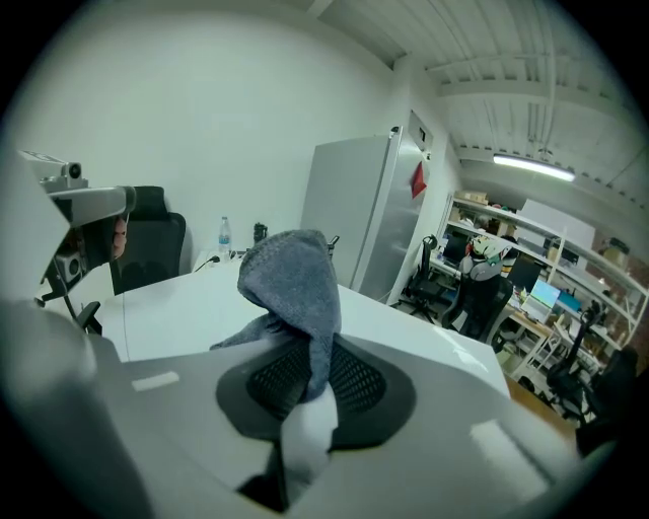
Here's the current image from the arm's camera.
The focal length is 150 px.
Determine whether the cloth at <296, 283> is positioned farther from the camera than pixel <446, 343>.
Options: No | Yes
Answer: No
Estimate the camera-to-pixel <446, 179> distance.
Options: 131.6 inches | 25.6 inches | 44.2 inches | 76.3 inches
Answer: 76.3 inches
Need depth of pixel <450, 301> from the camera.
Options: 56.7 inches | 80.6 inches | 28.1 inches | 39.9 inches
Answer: 56.7 inches
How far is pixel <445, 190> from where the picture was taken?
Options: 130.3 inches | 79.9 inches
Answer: 79.9 inches
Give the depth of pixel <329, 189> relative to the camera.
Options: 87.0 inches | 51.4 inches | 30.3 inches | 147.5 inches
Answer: 30.3 inches
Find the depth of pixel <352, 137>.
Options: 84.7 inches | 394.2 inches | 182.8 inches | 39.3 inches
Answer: 39.3 inches
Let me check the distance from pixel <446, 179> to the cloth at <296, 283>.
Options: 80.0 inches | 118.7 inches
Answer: 118.7 inches
